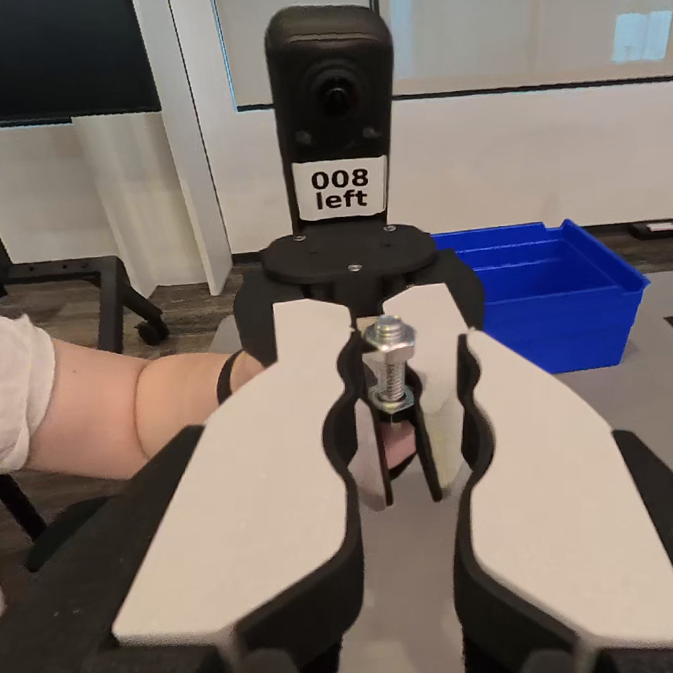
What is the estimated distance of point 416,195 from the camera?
2.885m

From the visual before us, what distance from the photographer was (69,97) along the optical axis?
152.5 cm

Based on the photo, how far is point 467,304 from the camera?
0.190 meters

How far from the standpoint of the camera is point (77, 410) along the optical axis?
1.373 feet

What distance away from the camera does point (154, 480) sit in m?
0.085

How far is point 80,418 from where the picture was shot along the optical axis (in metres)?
0.420

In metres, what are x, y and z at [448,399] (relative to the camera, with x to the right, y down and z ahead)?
(0.033, 0.018, 0.146)

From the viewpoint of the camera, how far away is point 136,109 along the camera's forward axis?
5.051ft

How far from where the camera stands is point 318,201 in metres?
0.240

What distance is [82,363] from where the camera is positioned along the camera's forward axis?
43.3 centimetres
